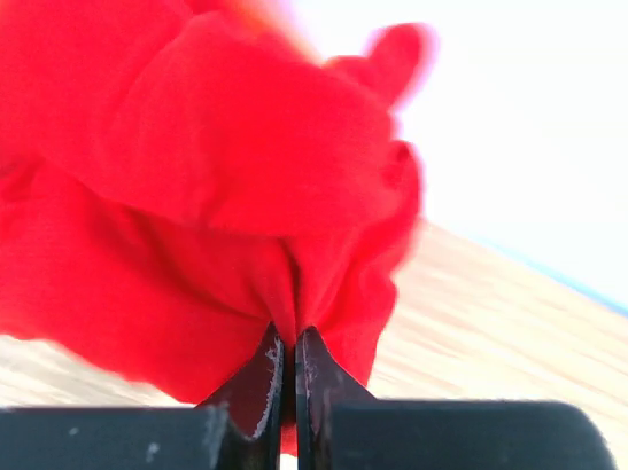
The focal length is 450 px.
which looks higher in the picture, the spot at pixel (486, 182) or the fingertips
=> the spot at pixel (486, 182)
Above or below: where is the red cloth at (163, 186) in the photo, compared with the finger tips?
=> above
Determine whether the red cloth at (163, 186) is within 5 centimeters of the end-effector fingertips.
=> nope
